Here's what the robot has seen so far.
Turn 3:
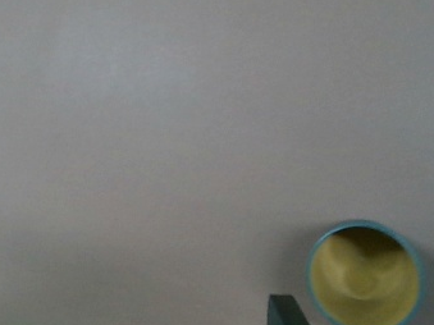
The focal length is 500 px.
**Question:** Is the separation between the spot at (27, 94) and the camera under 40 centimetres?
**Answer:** Nope

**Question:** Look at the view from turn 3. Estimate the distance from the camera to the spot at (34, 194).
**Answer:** 58.5 centimetres

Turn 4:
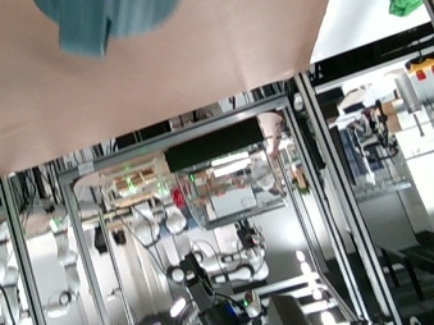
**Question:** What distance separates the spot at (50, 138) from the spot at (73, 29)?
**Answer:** 138.4 centimetres

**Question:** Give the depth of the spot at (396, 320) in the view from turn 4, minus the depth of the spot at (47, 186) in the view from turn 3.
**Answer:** 104.4 centimetres

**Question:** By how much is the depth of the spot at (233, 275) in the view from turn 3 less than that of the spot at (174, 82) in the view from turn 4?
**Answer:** 86.1 centimetres

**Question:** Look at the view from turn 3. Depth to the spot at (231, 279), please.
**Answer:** 51.8 centimetres

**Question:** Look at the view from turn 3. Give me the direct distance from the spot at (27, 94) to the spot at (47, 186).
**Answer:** 11.9 centimetres

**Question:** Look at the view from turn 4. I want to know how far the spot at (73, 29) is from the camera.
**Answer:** 20.1 centimetres

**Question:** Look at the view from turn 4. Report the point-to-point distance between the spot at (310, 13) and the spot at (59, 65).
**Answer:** 61.2 centimetres

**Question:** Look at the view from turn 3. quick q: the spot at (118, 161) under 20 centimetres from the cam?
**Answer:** Nope

